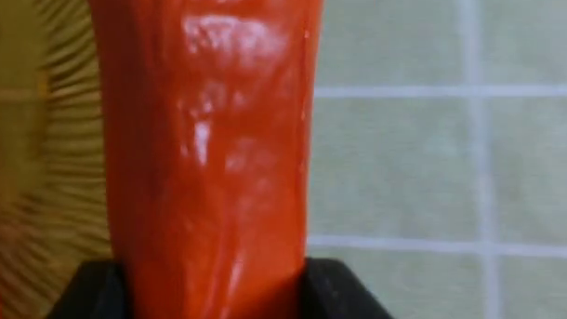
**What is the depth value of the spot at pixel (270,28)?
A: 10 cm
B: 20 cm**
A

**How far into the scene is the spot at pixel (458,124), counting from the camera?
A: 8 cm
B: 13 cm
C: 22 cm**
C

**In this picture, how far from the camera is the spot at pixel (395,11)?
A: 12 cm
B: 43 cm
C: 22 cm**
C

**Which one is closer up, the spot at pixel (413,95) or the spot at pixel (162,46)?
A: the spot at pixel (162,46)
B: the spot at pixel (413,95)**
A

